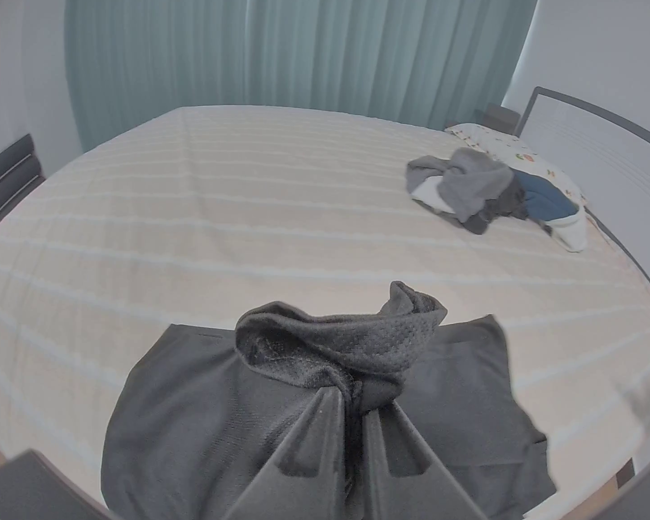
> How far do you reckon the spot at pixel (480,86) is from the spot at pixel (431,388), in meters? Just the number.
1.858
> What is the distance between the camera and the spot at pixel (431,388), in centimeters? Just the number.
17.1
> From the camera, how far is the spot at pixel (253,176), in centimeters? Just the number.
44.6
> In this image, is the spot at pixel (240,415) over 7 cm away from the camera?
yep
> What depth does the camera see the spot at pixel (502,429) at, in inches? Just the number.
5.4
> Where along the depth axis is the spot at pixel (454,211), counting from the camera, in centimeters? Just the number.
36.5
